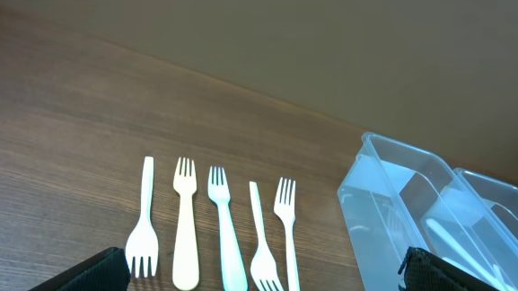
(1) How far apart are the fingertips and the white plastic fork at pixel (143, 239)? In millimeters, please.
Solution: roughly 201 mm
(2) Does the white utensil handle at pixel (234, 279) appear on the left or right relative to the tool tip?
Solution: Left, as far as I can tell.
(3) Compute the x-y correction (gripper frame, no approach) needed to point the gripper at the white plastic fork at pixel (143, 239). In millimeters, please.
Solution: To line the gripper up with the white plastic fork at pixel (143, 239) in its own frame, it should move 111 mm left and 106 mm down.
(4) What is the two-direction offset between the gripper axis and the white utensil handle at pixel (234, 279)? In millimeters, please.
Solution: It's 30 mm left and 139 mm down in the gripper's frame.
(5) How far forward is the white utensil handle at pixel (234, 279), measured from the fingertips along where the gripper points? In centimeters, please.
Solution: 11.5 cm from the fingertips.
